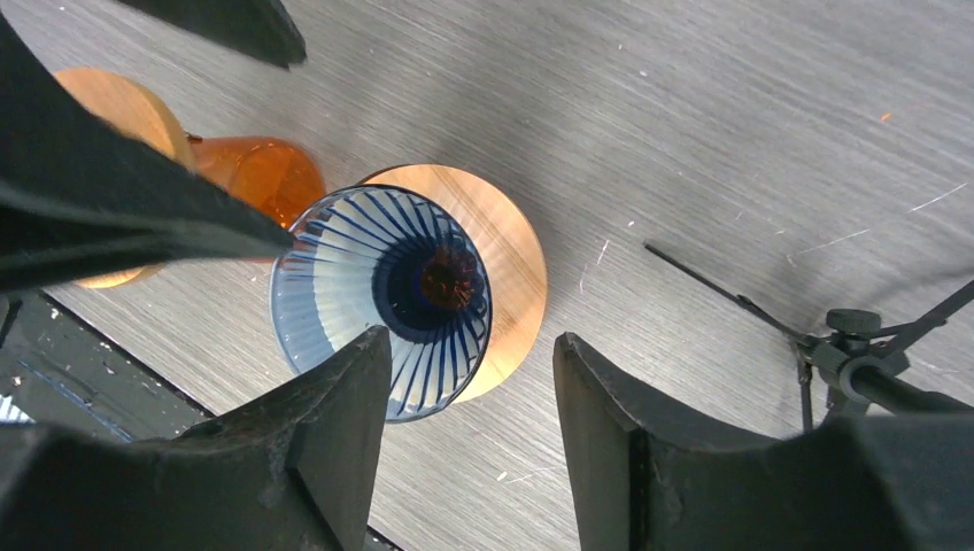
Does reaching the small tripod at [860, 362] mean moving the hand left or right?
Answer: Going by the photo, right.
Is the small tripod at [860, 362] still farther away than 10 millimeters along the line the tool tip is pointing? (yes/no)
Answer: yes
